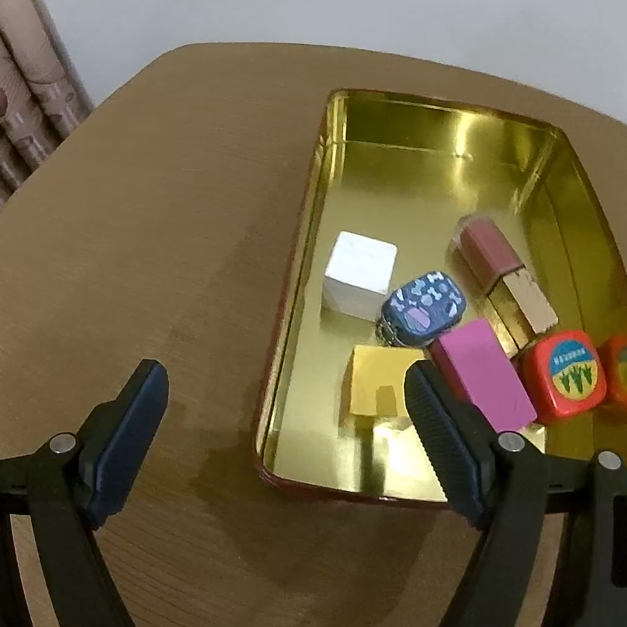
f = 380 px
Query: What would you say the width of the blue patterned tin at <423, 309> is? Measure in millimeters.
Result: Maybe 30mm.
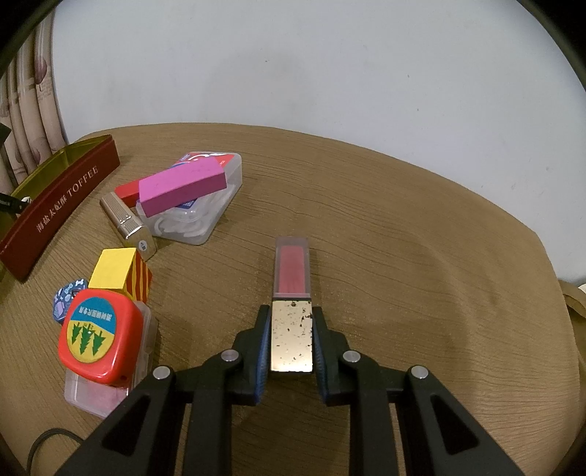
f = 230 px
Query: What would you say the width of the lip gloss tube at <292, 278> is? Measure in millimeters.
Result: Maybe 20mm.
